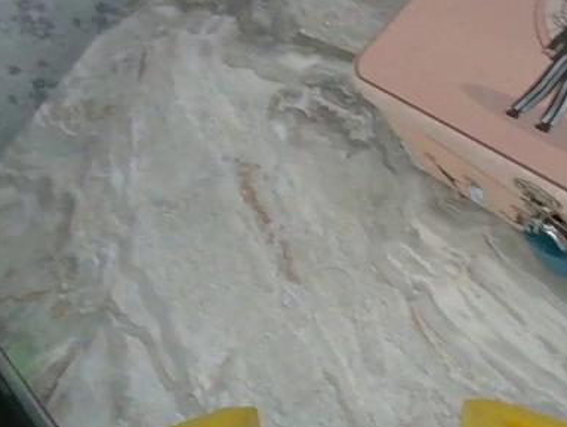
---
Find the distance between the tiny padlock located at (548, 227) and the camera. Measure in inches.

9.0 in

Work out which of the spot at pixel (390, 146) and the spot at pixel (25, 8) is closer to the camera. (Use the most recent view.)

The spot at pixel (390, 146)

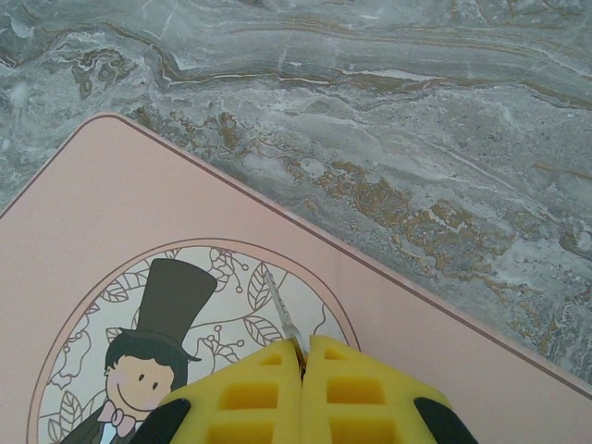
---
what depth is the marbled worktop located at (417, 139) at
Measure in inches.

9.5 in

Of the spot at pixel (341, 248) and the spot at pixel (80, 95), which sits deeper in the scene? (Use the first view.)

The spot at pixel (80, 95)

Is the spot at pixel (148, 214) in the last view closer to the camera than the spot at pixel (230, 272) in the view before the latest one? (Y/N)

Y

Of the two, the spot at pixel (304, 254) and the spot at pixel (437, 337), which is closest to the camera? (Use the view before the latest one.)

The spot at pixel (437, 337)

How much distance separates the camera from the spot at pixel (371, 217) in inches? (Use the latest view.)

8.9 in

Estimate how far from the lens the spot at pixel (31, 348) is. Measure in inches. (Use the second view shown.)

5.3 in

